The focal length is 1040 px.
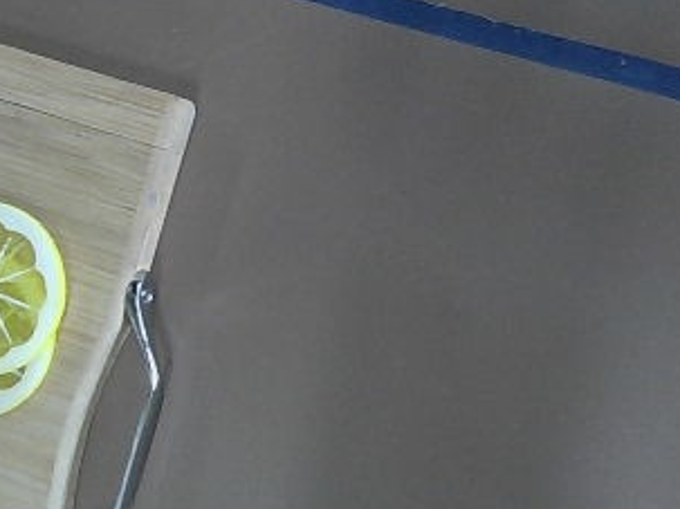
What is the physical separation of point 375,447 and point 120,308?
0.322 feet

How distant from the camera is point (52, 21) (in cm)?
37.1

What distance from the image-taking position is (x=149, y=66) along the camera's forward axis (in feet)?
1.193

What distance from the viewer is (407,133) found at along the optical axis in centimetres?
34.6

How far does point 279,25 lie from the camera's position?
0.353 metres

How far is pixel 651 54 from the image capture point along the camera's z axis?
1.074ft

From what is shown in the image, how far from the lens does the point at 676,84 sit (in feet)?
1.071

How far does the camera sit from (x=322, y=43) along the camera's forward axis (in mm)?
350

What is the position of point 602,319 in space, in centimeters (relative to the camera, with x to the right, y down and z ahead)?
(8.5, 2.1, 33.6)

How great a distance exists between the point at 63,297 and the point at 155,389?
0.044 m

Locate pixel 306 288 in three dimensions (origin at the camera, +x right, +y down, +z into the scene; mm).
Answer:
(-11, 11, 356)

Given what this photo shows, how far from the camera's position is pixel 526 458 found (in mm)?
344

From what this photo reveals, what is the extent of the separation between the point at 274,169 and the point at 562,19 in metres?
0.109

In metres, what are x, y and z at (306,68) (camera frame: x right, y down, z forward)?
(-0.012, -0.064, 0.352)

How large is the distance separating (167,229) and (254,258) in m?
0.033

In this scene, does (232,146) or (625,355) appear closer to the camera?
(625,355)

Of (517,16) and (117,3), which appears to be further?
(117,3)

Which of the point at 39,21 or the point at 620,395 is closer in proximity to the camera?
the point at 620,395

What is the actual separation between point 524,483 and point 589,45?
5.67 inches

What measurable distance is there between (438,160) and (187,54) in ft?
0.316

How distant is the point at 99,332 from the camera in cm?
35.7
